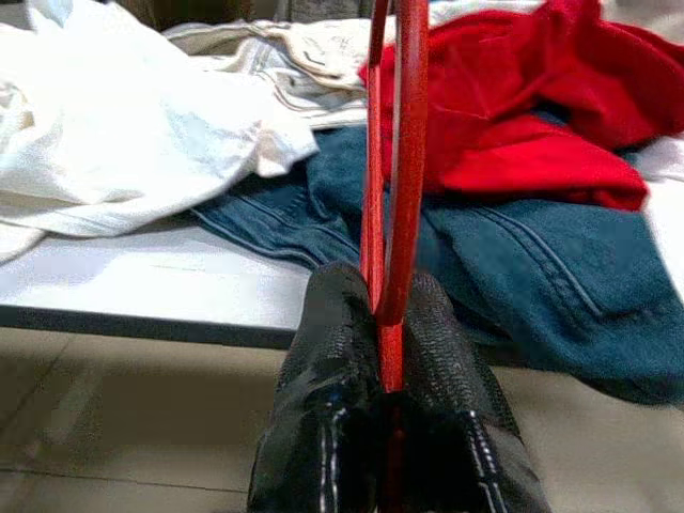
Prompt: What's the z-distance of the point at <60, 292> from the camera? I need it in cm. Tell me briefly.
Response: Roughly 21.9 cm.

Prompt: What's the depth to the point at <637, 221>? I need it in cm. Tell me briefly.
Response: About 18.8 cm from the camera.

Prompt: How far apart, point to point, are the point at <637, 221> and the point at <376, 333>? I need it in cm. Tell me briefly.
Response: That's roughly 17.8 cm.

Prompt: Next, the distance between the point at <608, 378> and the point at <338, 304>. I need it in cm. Tell me briefly.
Response: It's about 16.1 cm.

